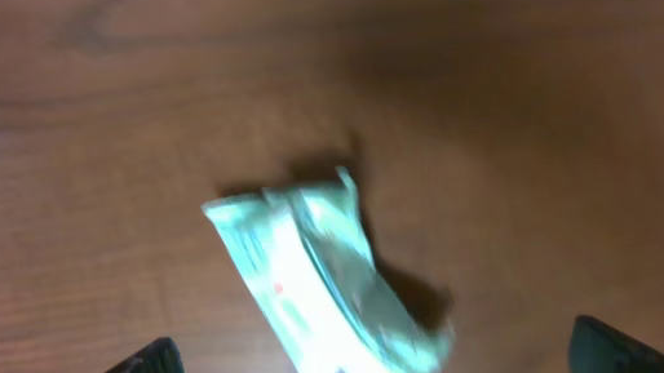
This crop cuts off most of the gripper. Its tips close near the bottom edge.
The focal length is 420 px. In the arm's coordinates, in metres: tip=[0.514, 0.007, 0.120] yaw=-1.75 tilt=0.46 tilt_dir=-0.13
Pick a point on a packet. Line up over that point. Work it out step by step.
Packet: at (358, 346)
Going straight down, the gripper lands at: (368, 286)
Offset right in the image ~ -0.006 m
Offset up in the image ~ -0.030 m
Image right, in the arm's axes = (cos(yaw), sin(yaw)) = (cos(-1.75), sin(-1.75)) = (-0.178, -0.984)
Image up, in the arm's axes = (-sin(yaw), cos(yaw)) = (0.984, -0.178)
Move = offset right * image right + offset up * image up = -0.006 * (-0.178, -0.984) + (-0.030) * (0.984, -0.178) = (-0.028, 0.011) m
New position = tip + move = (0.514, 0.007) + (-0.028, 0.011) = (0.486, 0.018) m
Distance to move = sqrt((-0.028)**2 + 0.011**2) = 0.030 m
Already lined up (within 0.02 m)? 0.030 >= 0.02, so no
